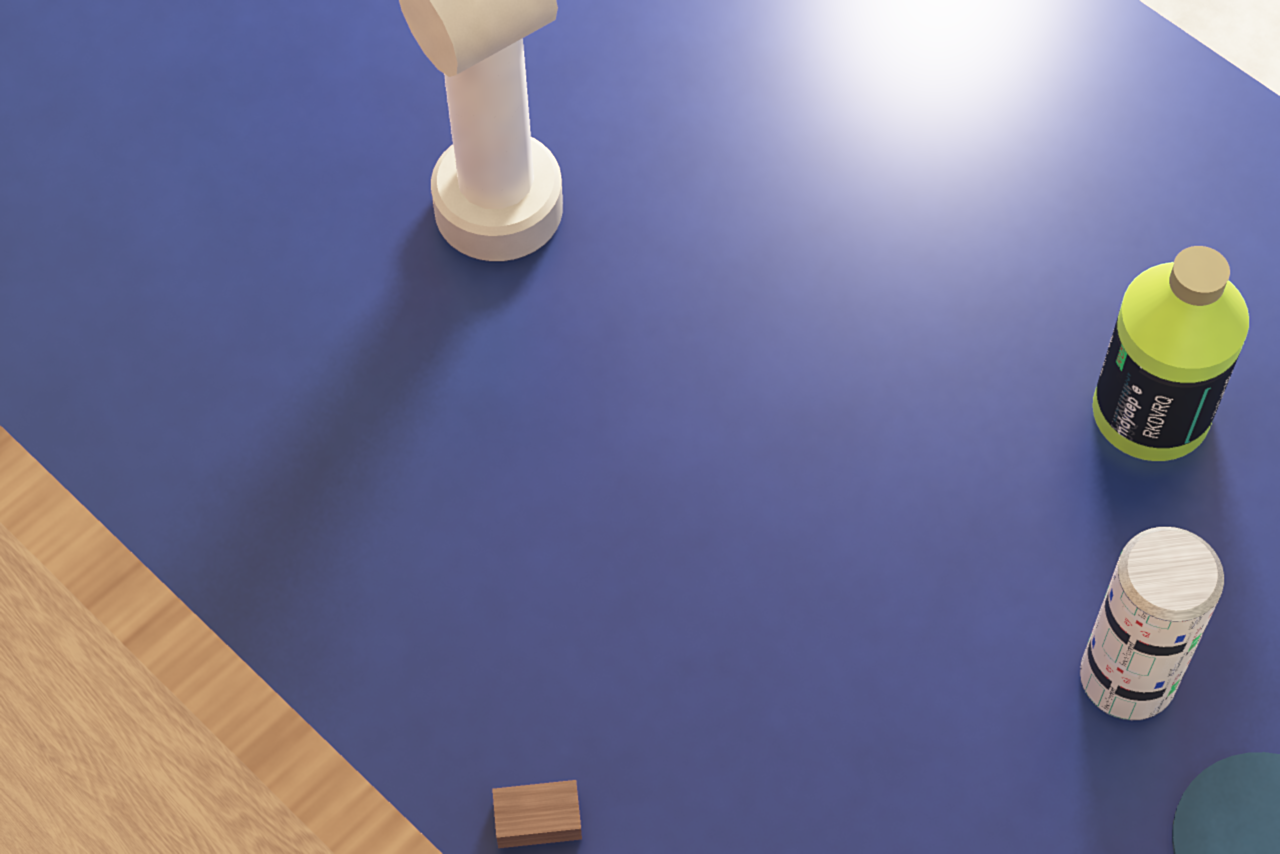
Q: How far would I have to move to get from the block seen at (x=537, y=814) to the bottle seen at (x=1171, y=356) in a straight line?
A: 1.4 ft
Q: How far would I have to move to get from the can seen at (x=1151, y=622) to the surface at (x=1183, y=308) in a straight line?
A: 0.6 ft
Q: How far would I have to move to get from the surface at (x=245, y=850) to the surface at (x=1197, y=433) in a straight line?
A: 2.5 ft
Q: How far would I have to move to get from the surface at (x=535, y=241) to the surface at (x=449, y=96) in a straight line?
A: 0.4 ft
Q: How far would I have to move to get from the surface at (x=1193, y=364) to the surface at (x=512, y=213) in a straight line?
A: 1.4 ft
